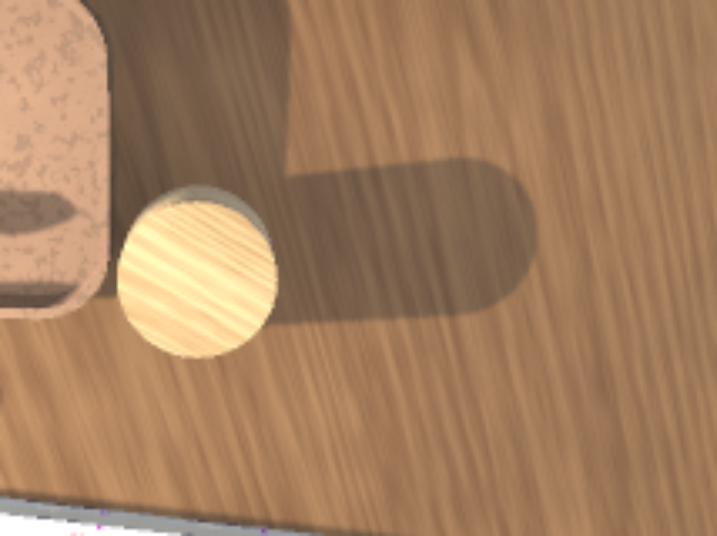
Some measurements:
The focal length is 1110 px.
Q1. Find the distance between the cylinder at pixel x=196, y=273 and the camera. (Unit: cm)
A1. 31.6

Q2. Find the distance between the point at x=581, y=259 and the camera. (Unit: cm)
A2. 36.2

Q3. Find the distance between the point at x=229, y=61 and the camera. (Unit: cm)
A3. 33.4

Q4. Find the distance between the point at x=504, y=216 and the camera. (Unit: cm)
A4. 35.6

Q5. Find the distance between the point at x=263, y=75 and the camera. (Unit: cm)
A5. 33.7

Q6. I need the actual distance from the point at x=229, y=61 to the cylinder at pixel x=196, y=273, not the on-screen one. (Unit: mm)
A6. 66

